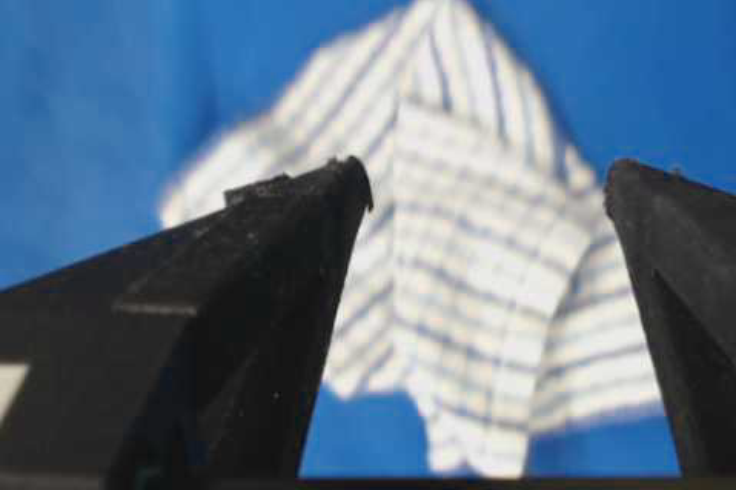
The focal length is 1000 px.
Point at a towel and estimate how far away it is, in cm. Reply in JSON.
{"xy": [475, 228], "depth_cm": 46.5}
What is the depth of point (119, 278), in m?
0.097
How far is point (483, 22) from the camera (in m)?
0.506
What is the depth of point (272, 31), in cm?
49.7
